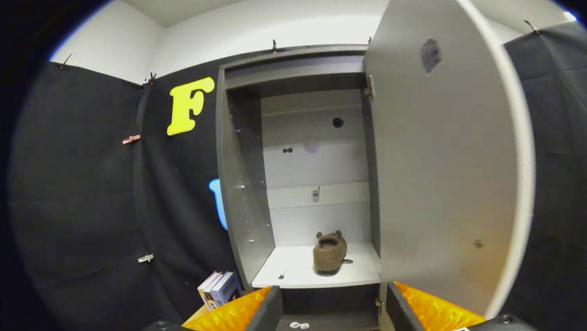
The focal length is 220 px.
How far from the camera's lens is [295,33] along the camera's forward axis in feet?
3.30

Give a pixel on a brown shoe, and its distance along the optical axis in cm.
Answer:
(330, 252), 53.5 cm

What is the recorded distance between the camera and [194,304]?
970mm

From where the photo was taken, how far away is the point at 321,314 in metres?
0.54

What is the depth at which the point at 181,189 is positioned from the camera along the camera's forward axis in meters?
1.01

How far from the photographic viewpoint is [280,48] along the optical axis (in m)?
1.01

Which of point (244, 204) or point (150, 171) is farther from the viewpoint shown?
point (150, 171)

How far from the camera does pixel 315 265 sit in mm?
539

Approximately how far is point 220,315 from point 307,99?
30.76 inches

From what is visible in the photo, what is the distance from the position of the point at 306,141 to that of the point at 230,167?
32.6 centimetres

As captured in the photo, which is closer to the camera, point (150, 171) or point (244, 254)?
point (244, 254)

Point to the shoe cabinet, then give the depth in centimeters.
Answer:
(244, 198), 59.4 centimeters

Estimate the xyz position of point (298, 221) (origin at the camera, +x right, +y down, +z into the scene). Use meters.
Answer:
(0.015, 0.226, 0.776)

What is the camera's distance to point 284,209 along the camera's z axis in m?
0.78

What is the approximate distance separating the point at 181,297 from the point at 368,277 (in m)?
1.14

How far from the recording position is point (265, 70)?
1.654 ft

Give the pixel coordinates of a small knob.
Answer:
(478, 243)

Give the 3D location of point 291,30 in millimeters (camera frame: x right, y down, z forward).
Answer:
(-58, -845, 1010)

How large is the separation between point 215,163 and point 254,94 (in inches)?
18.86

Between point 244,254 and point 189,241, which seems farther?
point 189,241
